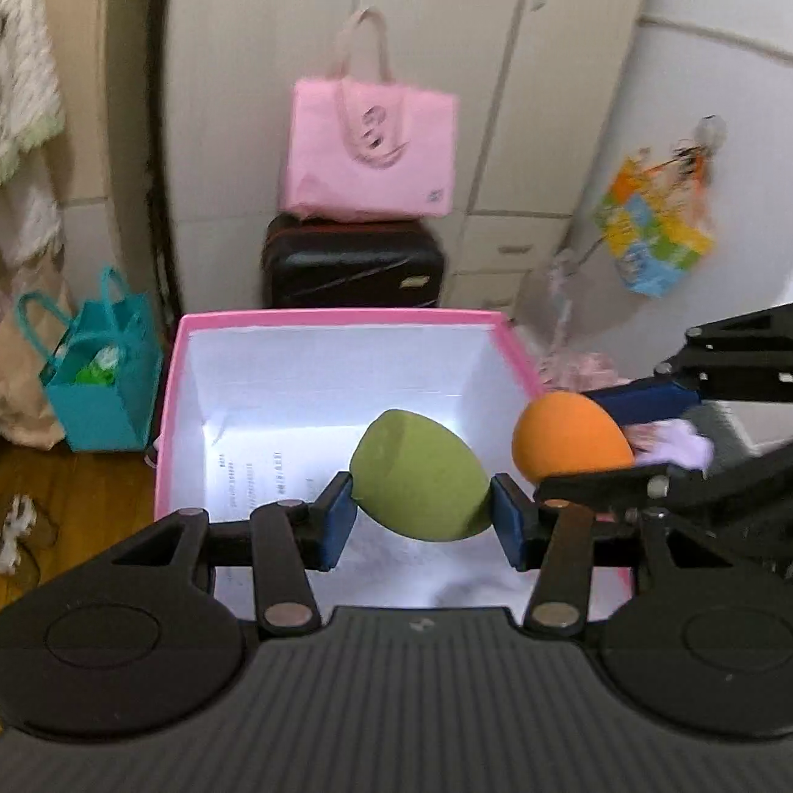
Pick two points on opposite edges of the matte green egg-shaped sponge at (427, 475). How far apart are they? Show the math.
True span ≈ 3.8 cm
Edge pixels: (399, 533), (450, 431)
Span in pixels = √((450 − 399)² + (533 − 431)²) = 114 px
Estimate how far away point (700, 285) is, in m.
0.821
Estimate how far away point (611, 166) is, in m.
1.037
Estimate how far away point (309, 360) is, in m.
0.286
